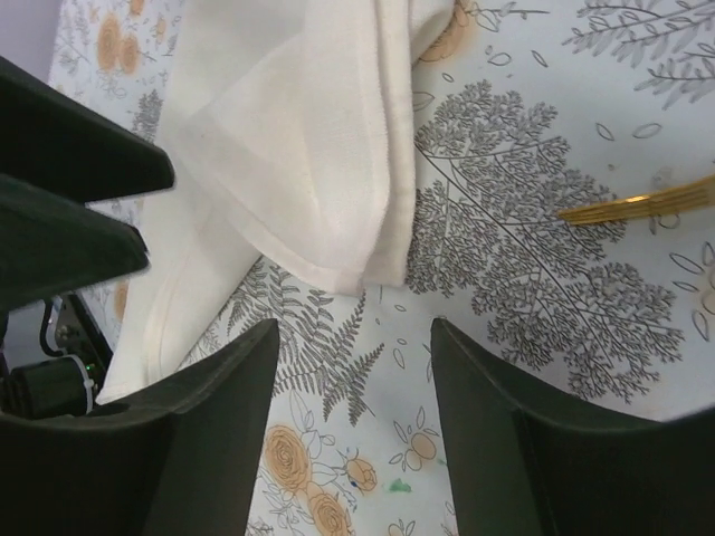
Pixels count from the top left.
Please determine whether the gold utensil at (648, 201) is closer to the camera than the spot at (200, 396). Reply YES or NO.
NO
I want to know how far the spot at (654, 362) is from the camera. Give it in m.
I'd estimate 0.143 m.
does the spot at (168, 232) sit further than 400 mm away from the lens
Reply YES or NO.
NO
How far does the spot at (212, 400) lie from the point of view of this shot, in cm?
The camera is 8.3 cm from the spot at (212, 400).
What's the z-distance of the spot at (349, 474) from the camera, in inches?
The spot at (349, 474) sits about 9.0 in away.
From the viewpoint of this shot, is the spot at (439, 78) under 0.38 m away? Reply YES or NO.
YES
